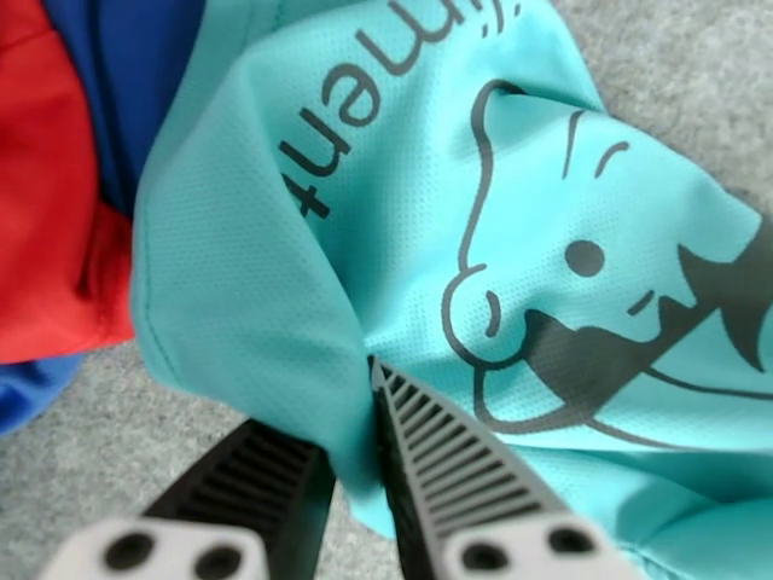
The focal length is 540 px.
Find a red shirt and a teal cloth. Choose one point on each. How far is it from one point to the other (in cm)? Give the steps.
Red shirt: at (65, 244), depth ≈ 12.7 cm
Teal cloth: at (516, 250), depth ≈ 14.3 cm
Offset in the image plane ≈ 10.8 cm
Depth offset = 14.3 - 12.7 = 1.6 cm
Total distance = √(offset in the image plane² + depth offset²) = √(10.8² + 1.6²) = 10.9 cm
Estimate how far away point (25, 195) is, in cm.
12.9
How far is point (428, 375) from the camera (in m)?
0.143
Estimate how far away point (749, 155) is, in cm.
14.7
